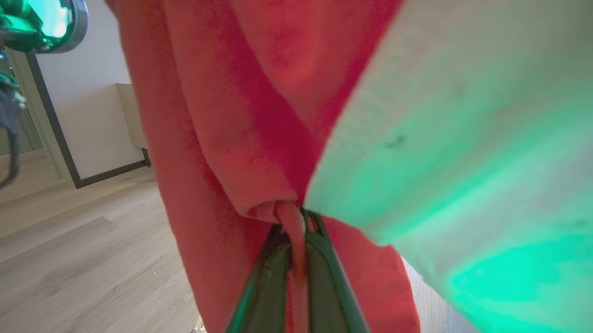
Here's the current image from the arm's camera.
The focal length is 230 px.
Which one is closer to the lens, the point at x=88, y=199 or the point at x=97, y=179, in this image? Tell me briefly.

The point at x=88, y=199 is closer.

Quick one: depth of the point at x=146, y=269? Tell me briefly.

Estimated at 0.71 metres.

distance camera the point at x=122, y=131
Tell me briefly.

Around 1.34 metres.

Estimate depth: the point at x=101, y=110. Tell me briefly.

That's 1.24 metres.

Let me know the depth of the point at x=143, y=272. Tell me briefly.

0.70 metres, roughly.

